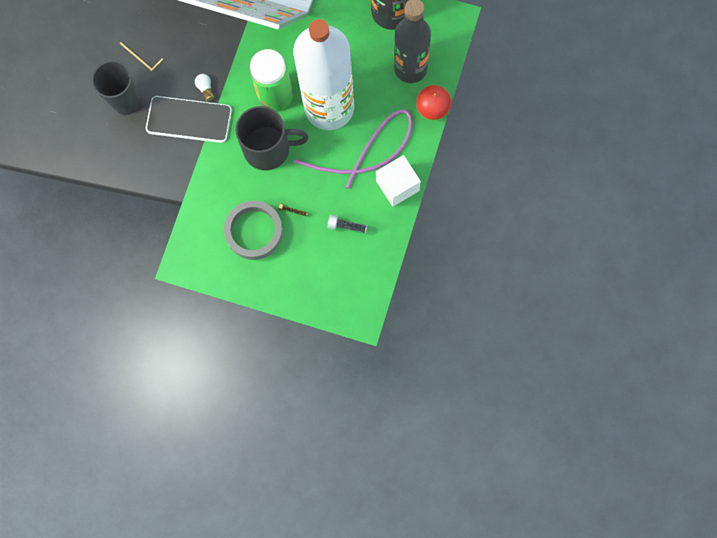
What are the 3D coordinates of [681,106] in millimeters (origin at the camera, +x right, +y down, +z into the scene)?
(769, -386, 2527)

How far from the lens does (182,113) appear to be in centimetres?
187.1

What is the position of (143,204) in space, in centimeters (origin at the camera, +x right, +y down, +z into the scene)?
(-50.8, -15.1, 250.4)

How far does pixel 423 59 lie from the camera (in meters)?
1.800

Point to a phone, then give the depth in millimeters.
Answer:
(189,119), 1868 millimeters

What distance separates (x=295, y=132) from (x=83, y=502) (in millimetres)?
1068

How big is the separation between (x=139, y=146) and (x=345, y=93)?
0.392 metres

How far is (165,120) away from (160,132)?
0.023 meters

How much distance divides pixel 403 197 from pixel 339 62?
0.954 ft

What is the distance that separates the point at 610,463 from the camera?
2.345m

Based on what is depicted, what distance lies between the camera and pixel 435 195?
2492 mm

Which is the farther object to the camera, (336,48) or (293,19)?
(293,19)

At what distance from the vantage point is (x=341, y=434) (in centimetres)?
237.3

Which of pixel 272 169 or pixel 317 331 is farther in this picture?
pixel 317 331

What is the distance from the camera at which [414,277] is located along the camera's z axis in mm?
2450

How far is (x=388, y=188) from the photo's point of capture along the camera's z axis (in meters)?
1.783

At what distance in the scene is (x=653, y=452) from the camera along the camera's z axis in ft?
7.704

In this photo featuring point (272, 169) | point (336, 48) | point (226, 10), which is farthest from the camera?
point (272, 169)
